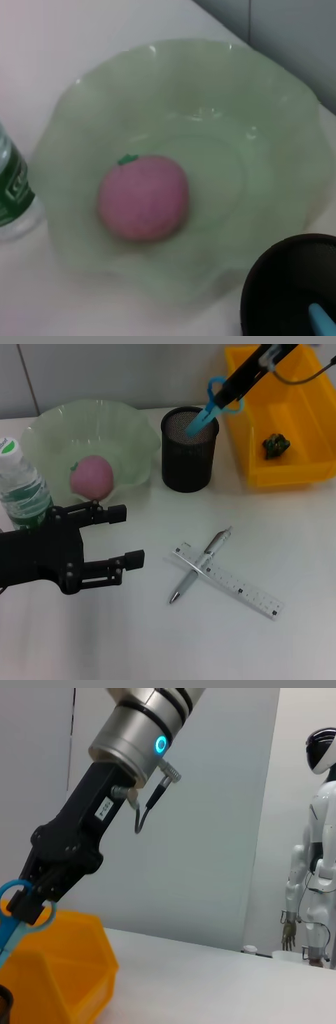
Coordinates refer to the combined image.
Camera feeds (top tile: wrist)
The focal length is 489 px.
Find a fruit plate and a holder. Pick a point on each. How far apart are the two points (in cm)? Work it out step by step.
Fruit plate: at (281, 124), depth: about 40.2 cm
Holder: at (322, 286), depth: about 28.7 cm
Gap across the image: about 10.0 cm
Depth gap = 40.2 - 28.7 = 11.5 cm
Total distance = sqrt(gap across the image^2 + depth gap^2) = sqrt(10.0^2 + 11.5^2) = 15.2 cm
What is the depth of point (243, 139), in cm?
42.2
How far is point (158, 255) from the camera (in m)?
0.369
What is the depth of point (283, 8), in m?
0.440
